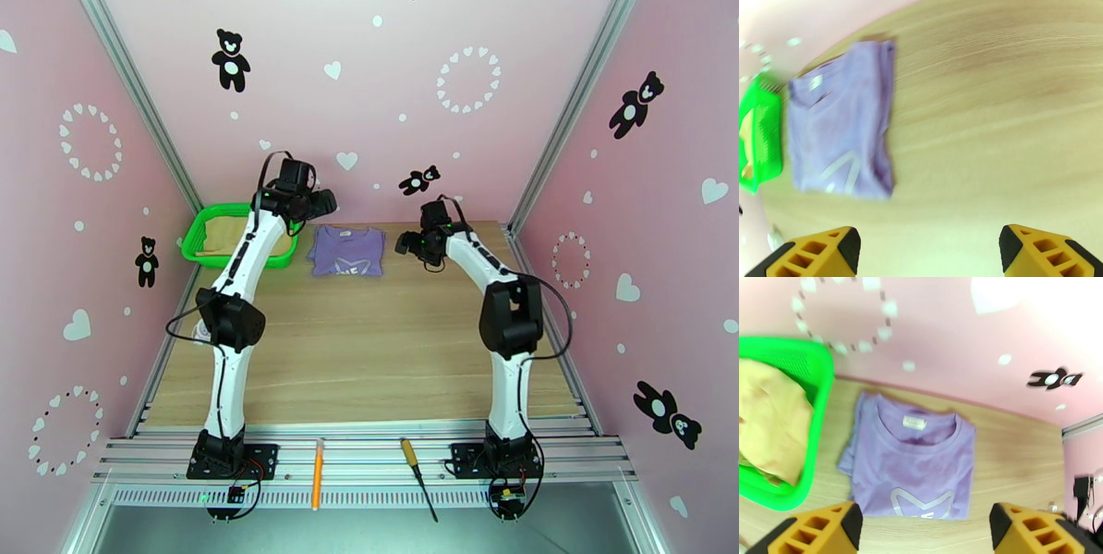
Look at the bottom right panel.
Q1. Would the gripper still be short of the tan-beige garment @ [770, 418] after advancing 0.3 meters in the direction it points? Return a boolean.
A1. false

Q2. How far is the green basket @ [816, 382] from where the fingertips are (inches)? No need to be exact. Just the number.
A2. 13

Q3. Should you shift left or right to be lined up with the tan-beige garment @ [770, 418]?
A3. left

